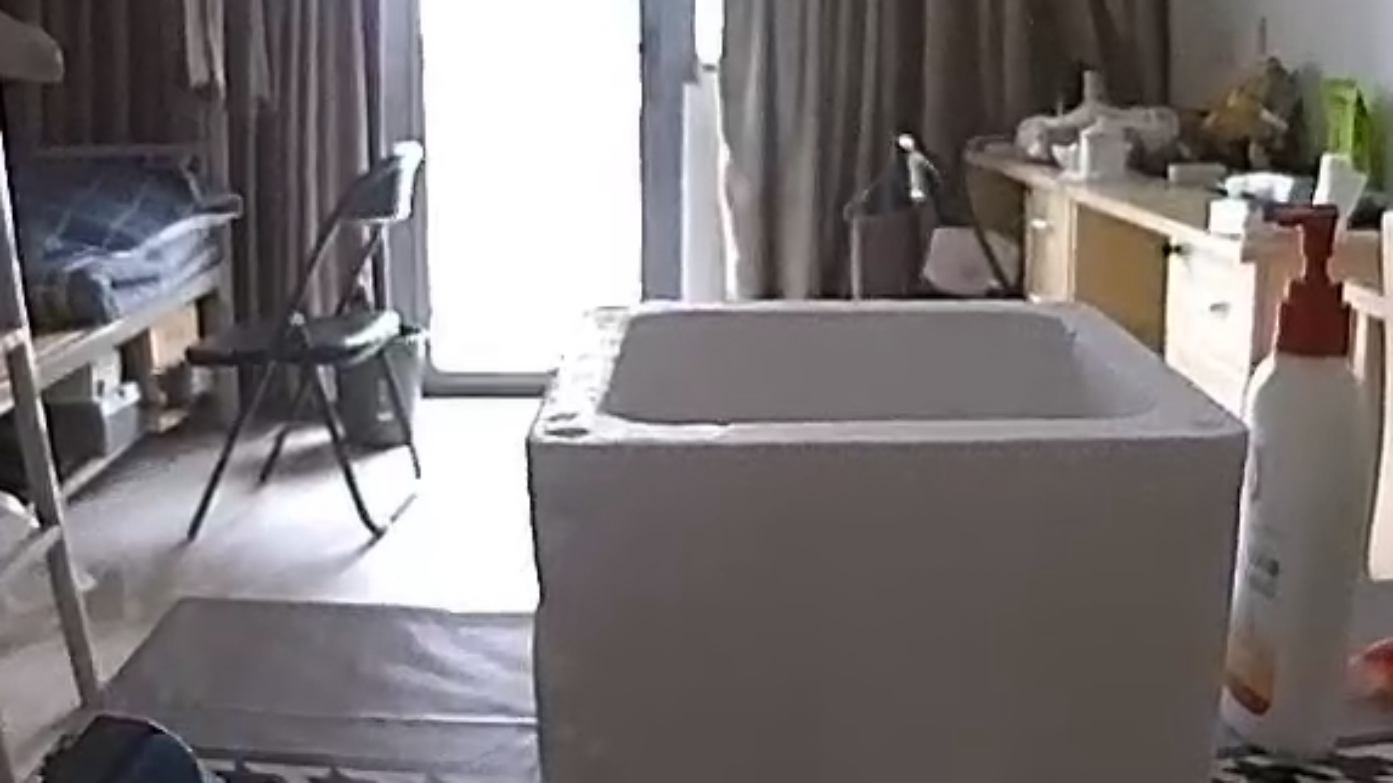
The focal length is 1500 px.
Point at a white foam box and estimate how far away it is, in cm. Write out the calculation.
Position in the image: (886, 665)
Edge pixels: (533, 658), (1221, 652)
Span in the image = √((1221 - 533)² + (658 - 652)²) = 688 px
Physical span ≈ 16.6 cm
Depth = focal length × physical span / span in the image = 1500 × 16.6 / 688 = 36.2 cm
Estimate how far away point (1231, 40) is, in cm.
348.0
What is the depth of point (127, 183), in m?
3.49
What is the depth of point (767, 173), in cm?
387.9
